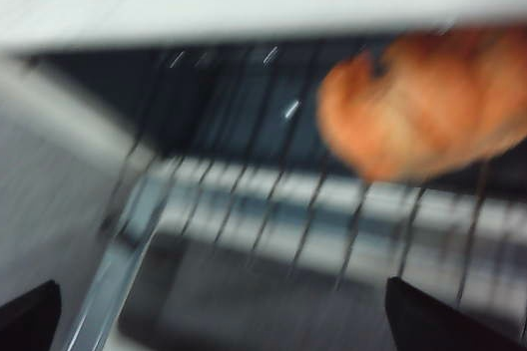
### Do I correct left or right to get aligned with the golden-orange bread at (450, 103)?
right

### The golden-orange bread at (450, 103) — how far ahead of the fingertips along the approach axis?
0.047 metres

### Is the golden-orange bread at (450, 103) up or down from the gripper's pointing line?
up

